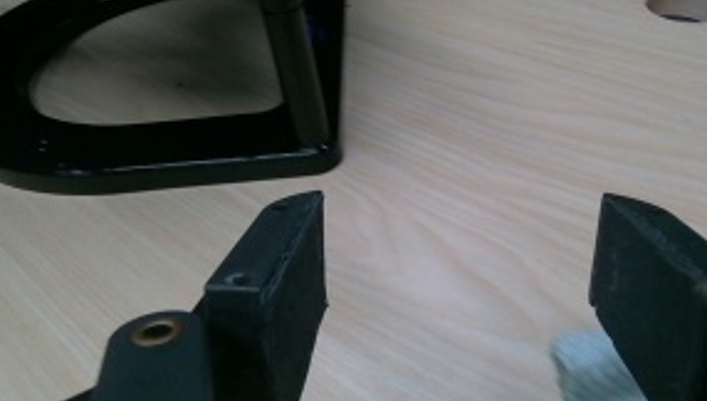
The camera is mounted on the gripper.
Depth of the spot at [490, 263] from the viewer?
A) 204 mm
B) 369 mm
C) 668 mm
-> A) 204 mm
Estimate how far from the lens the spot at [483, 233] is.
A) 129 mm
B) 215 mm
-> B) 215 mm
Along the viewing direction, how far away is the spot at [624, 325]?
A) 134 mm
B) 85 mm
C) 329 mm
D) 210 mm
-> B) 85 mm
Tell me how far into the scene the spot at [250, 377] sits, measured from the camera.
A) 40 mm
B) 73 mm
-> B) 73 mm
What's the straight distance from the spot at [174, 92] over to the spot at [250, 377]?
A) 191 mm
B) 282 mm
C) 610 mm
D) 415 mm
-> B) 282 mm
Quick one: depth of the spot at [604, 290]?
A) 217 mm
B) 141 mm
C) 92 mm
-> C) 92 mm
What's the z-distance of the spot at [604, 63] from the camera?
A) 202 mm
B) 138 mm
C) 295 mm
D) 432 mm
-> C) 295 mm
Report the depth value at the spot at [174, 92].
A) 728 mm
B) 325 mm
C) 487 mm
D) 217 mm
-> B) 325 mm
